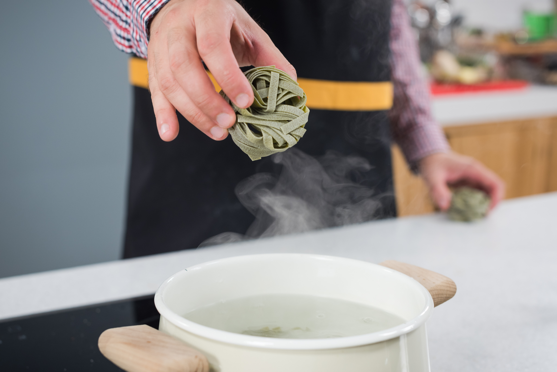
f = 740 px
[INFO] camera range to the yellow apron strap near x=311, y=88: 40.6 inches.
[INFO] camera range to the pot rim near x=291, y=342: 19.0 inches.
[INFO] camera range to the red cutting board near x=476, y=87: 84.1 inches.
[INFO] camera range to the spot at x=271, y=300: 23.4 inches.
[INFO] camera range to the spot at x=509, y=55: 100.6 inches.
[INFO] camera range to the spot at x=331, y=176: 42.3 inches.
